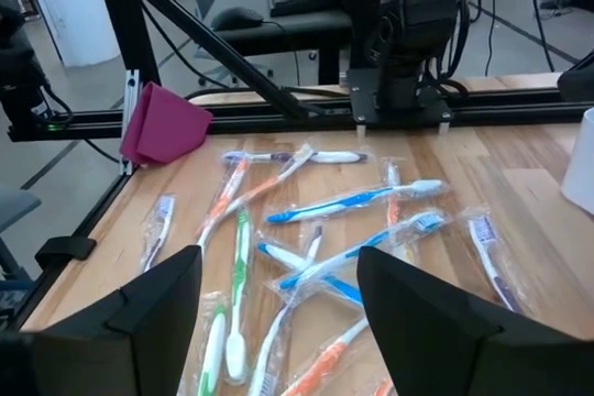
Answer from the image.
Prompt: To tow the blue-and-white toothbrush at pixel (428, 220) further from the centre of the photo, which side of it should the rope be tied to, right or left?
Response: Right

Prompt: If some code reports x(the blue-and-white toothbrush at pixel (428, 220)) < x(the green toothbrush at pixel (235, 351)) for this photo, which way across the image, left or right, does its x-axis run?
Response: Left

